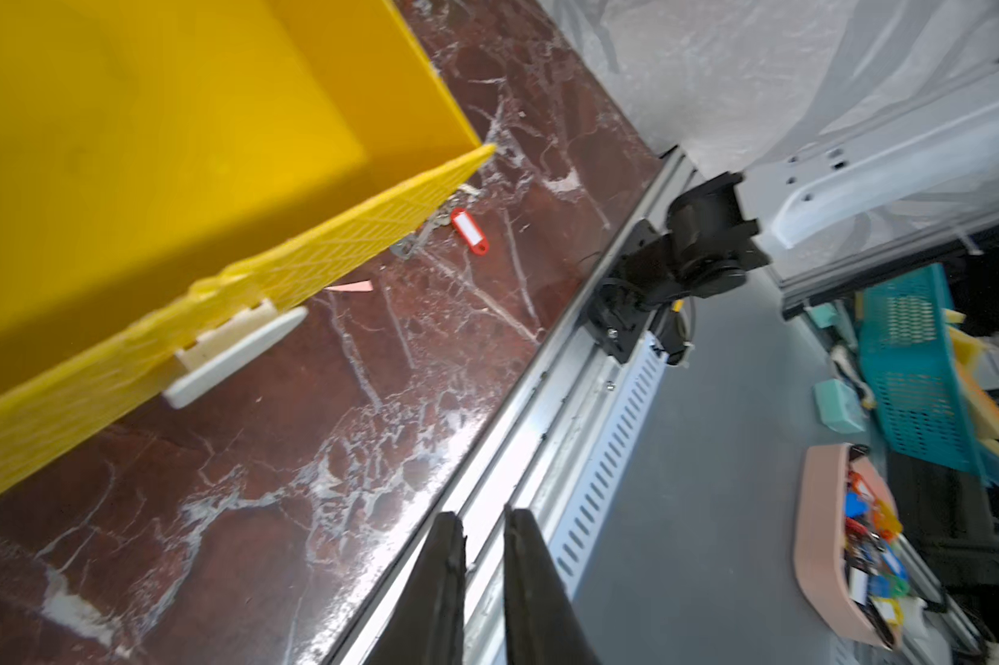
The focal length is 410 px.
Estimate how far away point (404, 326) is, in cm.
32.7
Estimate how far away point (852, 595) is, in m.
0.43
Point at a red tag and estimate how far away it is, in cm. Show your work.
Location: (464, 223)
Edge pixels: (454, 210), (485, 253)
Size in the image = sqrt((485 - 454)^2 + (253 - 210)^2) = 53 px
Physical size ≈ 4.8 cm
Distance = focal length * physical size / size in the image = 410 * 4.8 / 53 = 37.1 cm
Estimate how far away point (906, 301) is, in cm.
69.7
